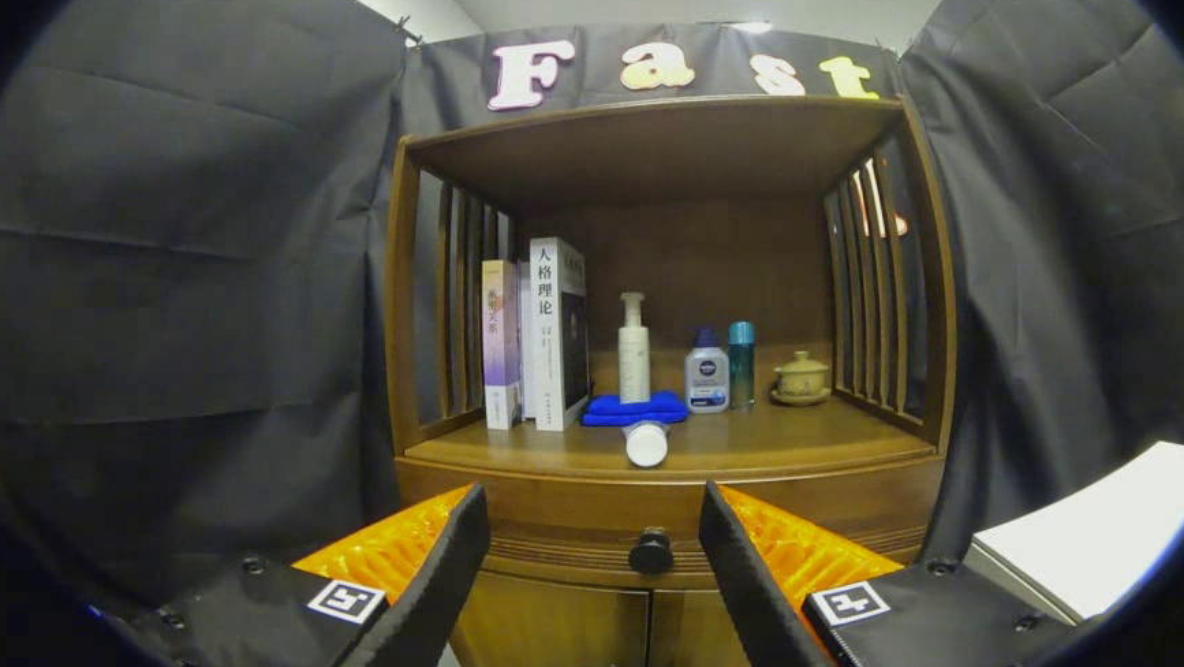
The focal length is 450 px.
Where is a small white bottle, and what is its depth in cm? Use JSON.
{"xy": [635, 339], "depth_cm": 65.6}
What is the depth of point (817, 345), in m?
0.70
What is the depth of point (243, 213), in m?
0.68
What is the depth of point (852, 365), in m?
0.61
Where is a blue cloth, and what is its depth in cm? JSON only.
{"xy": [605, 414], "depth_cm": 59.0}
